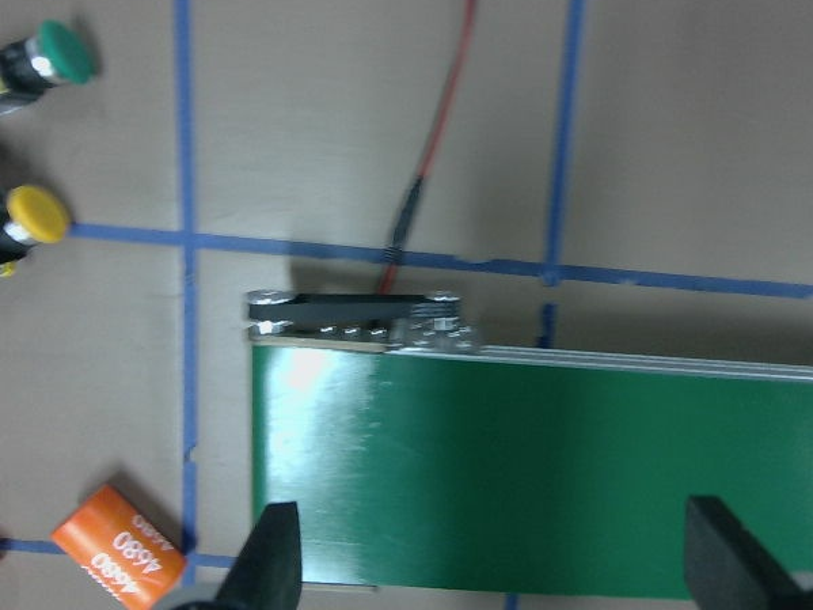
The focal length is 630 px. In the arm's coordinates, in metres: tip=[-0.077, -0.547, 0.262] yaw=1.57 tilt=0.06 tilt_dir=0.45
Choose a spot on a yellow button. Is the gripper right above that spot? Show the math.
Yellow button: at (34, 208)
Going straight down, the gripper lands at: (450, 317)
Error right in the picture ≈ -0.251 m
Error up in the picture ≈ 0.072 m
Picture right, in the arm's axes = (cos(yaw), sin(yaw)) = (cos(1.57), sin(1.57)) = (0.001, 1.000)
Picture up, in the arm's axes = (-sin(yaw), cos(yaw)) = (-1.000, 0.001)
Move = error right · picture right + error up · picture up = -0.251 · (0.001, 1.000) + 0.072 · (-1.000, 0.001) = (-0.072, -0.251) m
New position = tip + move = (-0.077, -0.547) + (-0.072, -0.251) = (-0.149, -0.798) m
Length of the move = √((-0.072)² + (-0.251)²) = 0.261 m
Lined up (within 0.02 m)? 0.261 ≥ 0.02, so no
